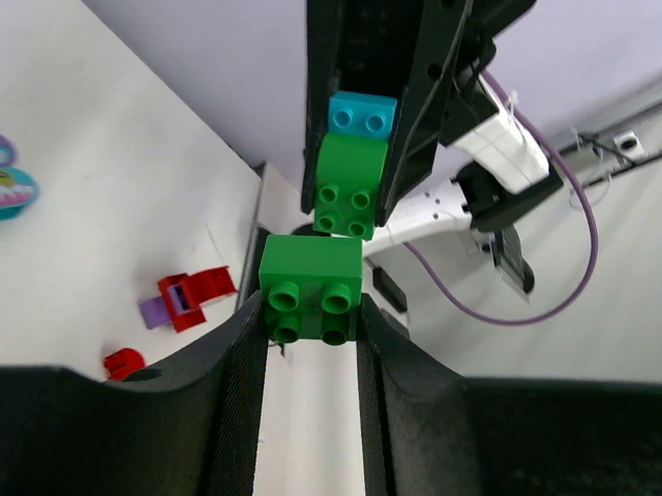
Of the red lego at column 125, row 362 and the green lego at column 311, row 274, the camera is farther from the red lego.
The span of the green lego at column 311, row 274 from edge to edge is 3.1 cm.
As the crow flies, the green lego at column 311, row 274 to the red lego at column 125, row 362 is 33.6 cm.
